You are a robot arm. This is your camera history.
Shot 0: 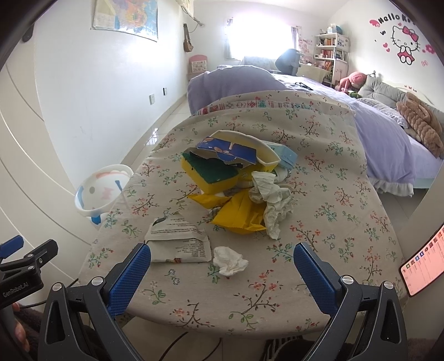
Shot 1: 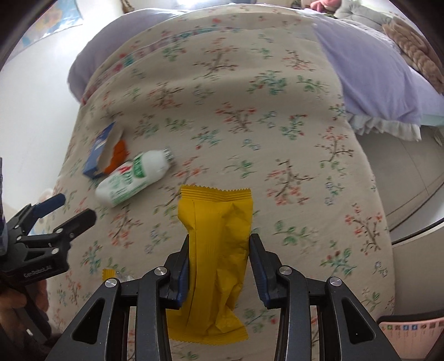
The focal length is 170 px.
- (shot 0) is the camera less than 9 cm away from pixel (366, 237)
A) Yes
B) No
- B
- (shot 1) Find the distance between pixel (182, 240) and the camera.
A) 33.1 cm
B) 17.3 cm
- B
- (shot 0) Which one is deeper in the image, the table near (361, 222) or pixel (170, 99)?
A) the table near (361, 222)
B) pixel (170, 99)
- B
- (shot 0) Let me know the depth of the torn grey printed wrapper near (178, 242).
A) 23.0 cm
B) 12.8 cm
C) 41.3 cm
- A
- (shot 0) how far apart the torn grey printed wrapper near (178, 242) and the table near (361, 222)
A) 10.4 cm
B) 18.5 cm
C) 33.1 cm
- C
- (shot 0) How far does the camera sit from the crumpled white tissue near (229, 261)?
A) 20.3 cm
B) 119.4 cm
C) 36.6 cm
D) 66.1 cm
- A
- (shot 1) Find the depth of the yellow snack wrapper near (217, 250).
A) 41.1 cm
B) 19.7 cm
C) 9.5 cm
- C
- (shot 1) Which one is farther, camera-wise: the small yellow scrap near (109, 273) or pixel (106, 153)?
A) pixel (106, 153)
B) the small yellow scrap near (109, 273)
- A
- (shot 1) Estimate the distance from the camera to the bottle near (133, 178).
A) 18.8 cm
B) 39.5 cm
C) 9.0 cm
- A
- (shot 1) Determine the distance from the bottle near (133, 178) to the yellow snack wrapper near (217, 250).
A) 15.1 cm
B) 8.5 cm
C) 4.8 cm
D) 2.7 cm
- A
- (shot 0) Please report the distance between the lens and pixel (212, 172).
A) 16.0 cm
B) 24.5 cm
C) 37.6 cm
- B
